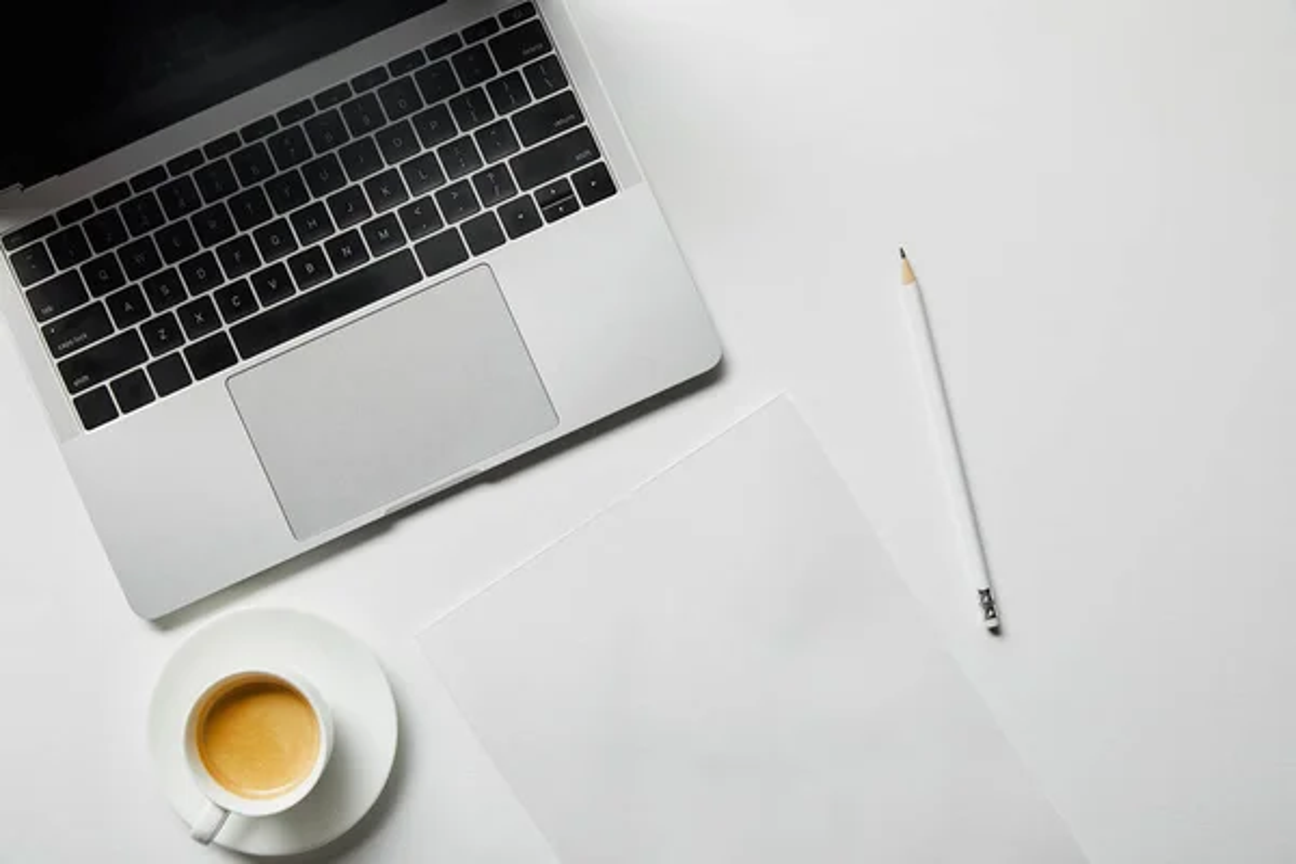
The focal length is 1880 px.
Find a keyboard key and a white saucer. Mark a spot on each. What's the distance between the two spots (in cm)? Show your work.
Keyboard key: at (327, 303), depth ~ 89.1 cm
White saucer: at (338, 690), depth ~ 89.7 cm
Difference across the image ~ 18.4 cm
Depth difference = 89.7 - 89.1 = 0.6 cm
Total distance = sqrt(difference across the image**2 + depth difference**2) = sqrt(18.4**2 + 0.6**2) = 18.4 cm
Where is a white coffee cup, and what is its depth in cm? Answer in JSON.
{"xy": [223, 791], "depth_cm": 86.6}
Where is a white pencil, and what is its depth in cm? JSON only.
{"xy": [949, 448], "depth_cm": 89.8}
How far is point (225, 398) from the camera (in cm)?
88.9
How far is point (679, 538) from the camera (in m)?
0.90
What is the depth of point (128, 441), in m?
0.89
